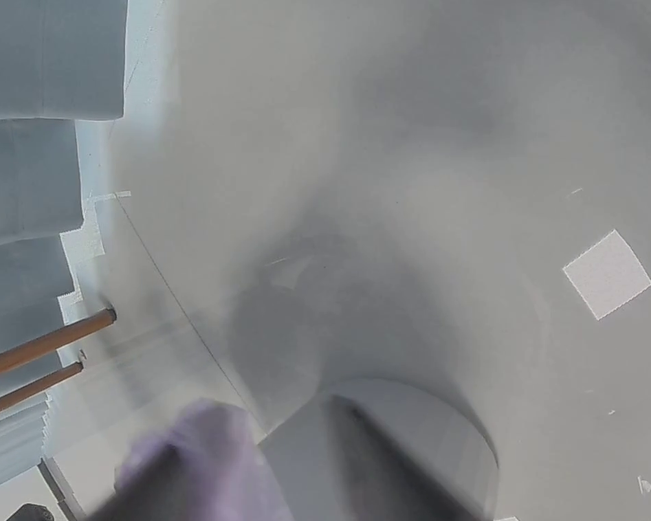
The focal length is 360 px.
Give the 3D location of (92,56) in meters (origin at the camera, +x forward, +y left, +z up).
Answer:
(0.248, 0.209, 0.184)

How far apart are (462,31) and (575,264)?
0.146 m

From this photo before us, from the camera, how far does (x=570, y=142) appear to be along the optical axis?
0.548 ft

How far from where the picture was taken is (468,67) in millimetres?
177

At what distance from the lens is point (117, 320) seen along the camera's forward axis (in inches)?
19.72

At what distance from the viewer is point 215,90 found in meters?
0.263

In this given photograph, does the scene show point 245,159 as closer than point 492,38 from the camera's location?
No

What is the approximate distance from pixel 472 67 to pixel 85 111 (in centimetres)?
32.6

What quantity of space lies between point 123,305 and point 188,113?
12.67 inches

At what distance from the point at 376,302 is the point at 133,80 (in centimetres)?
32.6

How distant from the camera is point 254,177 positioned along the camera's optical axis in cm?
27.3

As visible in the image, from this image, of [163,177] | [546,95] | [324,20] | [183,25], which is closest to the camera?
[546,95]

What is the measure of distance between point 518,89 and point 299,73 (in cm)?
14.0

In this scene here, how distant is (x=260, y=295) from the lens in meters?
0.311

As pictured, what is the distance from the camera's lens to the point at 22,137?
0.996ft

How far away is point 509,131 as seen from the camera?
0.181 m

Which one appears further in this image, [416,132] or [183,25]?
[183,25]

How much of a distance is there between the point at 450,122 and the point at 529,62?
5.5 cm

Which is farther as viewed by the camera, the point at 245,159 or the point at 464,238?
the point at 245,159

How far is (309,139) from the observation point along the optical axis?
0.239 meters

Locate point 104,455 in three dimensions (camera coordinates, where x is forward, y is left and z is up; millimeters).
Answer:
(835, 612, -574)

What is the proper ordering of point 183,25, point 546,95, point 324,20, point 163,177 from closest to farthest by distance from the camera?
point 546,95
point 324,20
point 183,25
point 163,177

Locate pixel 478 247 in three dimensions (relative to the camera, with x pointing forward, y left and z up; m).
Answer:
(0.211, -0.094, 0.007)
